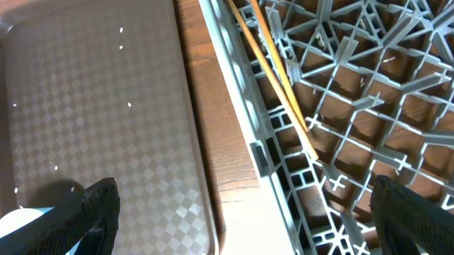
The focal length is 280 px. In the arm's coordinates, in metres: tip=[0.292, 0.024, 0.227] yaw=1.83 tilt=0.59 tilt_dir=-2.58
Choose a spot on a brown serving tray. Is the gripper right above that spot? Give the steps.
Brown serving tray: at (91, 109)
Going straight down, the gripper lands at: (288, 156)
Offset right in the picture ~ -0.266 m
Offset up in the picture ~ 0.057 m
Picture right, in the arm's axes = (cos(yaw), sin(yaw)) = (cos(1.83), sin(1.83)) = (-0.256, 0.967)
Picture up, in the arm's axes = (-sin(yaw), cos(yaw)) = (-0.967, -0.256)
Move = offset right * picture right + offset up * picture up = -0.266 * (-0.256, 0.967) + 0.057 * (-0.967, -0.256) = (0.013, -0.272) m
Goal = tip + move = (0.292, 0.024) + (0.013, -0.272) = (0.305, -0.248) m
Length of the move = sqrt(0.013**2 + (-0.272)**2) = 0.272 m
Lined up (within 0.02 m)? 0.272 >= 0.02, so no
